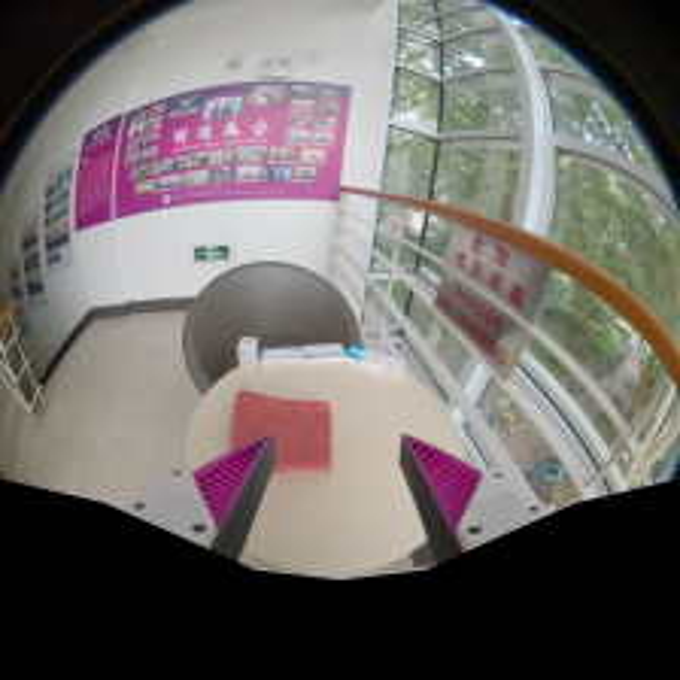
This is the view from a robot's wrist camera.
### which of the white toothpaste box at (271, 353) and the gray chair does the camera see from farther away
gray chair

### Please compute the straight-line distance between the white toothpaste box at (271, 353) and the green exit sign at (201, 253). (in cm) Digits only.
200.1

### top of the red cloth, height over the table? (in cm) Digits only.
4.4

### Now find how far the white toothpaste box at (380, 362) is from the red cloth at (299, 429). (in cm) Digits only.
31.3

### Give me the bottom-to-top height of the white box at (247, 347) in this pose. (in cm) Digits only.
7.5

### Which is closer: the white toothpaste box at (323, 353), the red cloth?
red cloth

